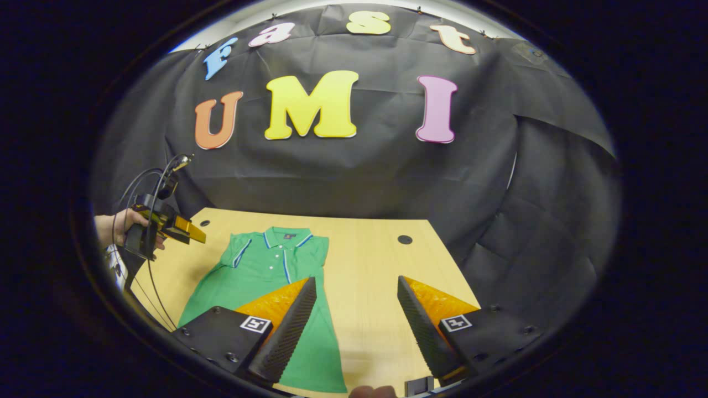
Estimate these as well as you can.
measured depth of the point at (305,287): 12.3 cm.
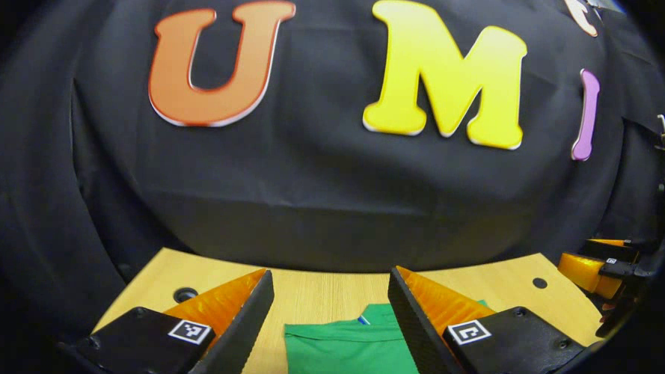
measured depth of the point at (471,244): 48.4 cm.
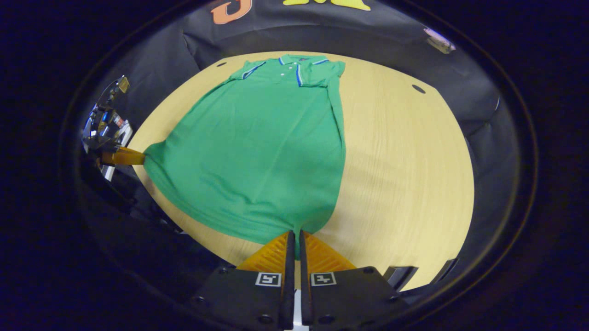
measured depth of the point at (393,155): 19.0 cm.
